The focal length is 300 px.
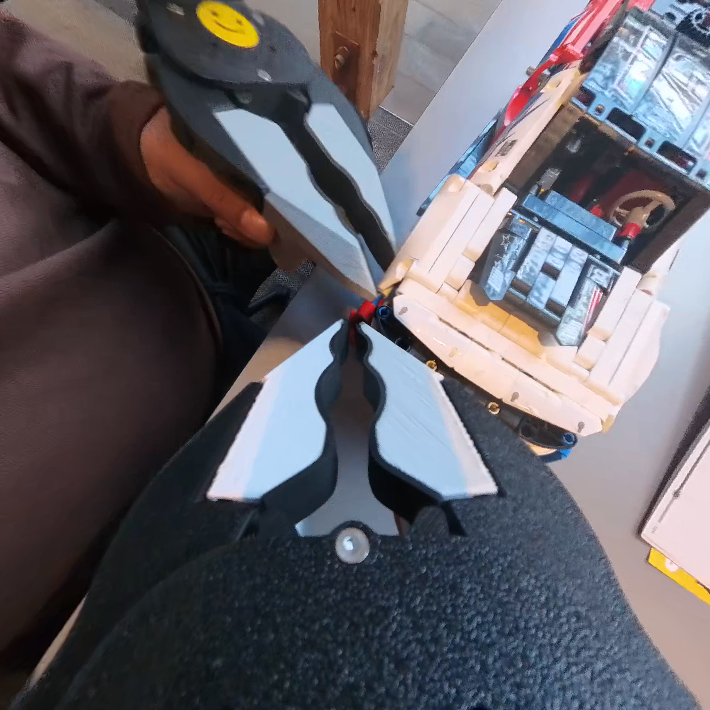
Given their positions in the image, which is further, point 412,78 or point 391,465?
point 412,78

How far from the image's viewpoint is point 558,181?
0.466 ft

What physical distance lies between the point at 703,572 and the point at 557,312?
207mm

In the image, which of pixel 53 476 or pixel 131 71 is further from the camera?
pixel 131 71

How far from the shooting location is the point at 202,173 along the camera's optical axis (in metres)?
0.149

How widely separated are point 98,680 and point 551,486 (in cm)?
8.2

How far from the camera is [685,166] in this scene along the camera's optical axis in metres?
0.121

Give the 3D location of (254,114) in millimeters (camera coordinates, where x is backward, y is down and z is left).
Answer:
(-145, -118, 49)

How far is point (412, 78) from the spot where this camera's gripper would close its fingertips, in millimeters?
1344

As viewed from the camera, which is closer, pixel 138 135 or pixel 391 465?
pixel 391 465

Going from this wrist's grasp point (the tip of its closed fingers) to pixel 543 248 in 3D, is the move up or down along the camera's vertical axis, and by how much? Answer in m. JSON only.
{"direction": "up", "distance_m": 0.033}

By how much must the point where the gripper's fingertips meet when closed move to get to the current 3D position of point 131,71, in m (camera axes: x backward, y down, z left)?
(-0.835, -0.926, 0.739)

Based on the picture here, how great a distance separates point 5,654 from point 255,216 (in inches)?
10.07

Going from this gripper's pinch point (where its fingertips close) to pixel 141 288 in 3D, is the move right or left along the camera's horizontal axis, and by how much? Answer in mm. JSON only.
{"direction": "left", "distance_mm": 148}

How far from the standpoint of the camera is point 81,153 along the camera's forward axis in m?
0.173

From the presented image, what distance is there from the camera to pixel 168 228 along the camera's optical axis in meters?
0.275

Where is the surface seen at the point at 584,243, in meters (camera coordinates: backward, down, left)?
(-0.134, -0.050, -0.103)

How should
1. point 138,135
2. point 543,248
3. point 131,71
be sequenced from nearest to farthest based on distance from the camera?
point 543,248 → point 138,135 → point 131,71

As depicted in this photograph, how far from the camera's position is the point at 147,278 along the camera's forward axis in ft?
0.705

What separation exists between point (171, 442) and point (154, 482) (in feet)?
0.579

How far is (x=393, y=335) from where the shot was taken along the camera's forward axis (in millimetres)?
138

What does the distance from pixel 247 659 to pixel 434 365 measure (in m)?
0.111

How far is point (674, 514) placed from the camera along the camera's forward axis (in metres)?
0.186

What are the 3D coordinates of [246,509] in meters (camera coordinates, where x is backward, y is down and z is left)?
(-0.061, 0.031, 0.022)

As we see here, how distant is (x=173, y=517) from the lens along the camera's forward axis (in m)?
0.059

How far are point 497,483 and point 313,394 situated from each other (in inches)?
2.10

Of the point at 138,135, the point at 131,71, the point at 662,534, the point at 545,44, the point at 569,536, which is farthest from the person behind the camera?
the point at 131,71
